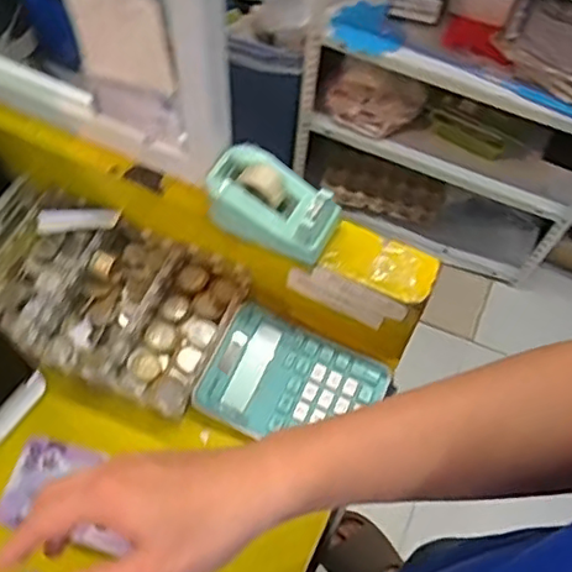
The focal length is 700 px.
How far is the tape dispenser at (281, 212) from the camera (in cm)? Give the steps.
Edge pixels: (210, 169), (329, 240)
Actual size ≈ 10.8 cm
Size in pixels = √((329 - 210)² + (240 - 169)²) = 139 px
Distance = focal length × actual size / size in pixels = 700 × 10.8 / 139 = 54.4 cm
